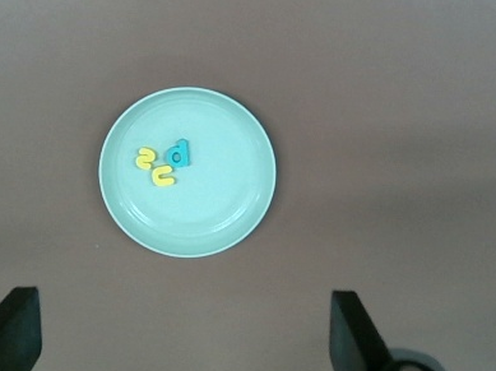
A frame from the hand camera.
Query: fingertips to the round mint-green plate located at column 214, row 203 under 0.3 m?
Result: No.
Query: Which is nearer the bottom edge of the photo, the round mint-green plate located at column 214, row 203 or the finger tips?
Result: The finger tips.
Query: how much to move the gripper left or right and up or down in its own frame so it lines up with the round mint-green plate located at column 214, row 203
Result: Right: 0.006 m, then down: 0.084 m.
